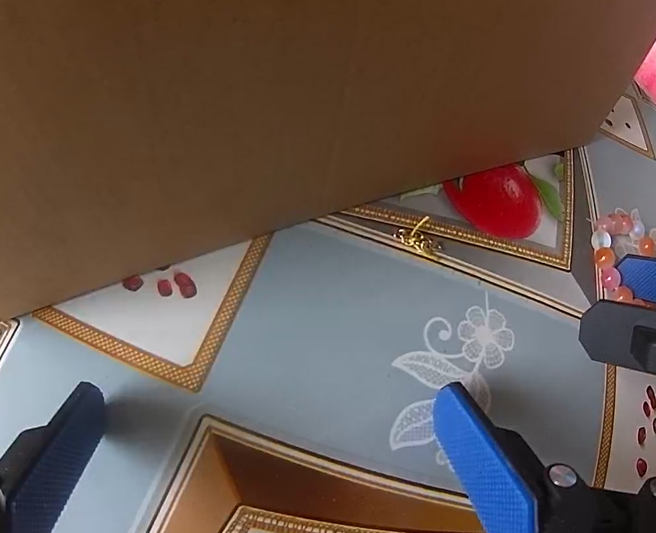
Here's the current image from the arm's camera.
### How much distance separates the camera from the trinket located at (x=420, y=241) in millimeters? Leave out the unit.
144

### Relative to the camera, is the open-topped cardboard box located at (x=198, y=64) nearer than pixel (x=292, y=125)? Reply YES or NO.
YES

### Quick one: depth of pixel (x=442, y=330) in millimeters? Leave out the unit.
128

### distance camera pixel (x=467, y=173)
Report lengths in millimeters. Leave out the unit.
160

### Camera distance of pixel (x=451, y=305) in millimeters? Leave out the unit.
133

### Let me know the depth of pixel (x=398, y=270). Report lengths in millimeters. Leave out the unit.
137

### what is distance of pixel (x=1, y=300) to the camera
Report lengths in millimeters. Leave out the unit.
97

